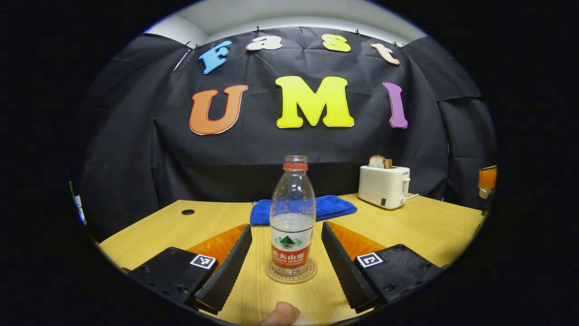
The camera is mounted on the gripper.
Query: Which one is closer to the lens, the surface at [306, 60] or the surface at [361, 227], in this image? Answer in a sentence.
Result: It looks like the surface at [361, 227] is nearer.
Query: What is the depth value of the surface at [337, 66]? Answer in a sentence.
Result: Its depth is about 56.1 centimeters.
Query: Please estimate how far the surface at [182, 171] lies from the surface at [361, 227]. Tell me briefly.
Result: Looks like 72.9 centimeters.
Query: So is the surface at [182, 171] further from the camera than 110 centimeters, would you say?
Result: No.
